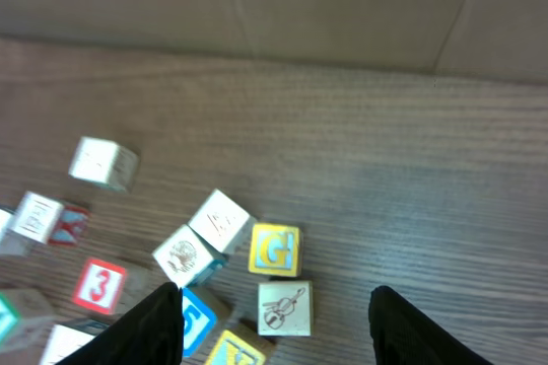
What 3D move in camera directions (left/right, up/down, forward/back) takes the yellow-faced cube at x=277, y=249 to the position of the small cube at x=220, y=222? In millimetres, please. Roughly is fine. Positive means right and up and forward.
-37, 15, 11
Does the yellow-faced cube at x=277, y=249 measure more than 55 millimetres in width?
no
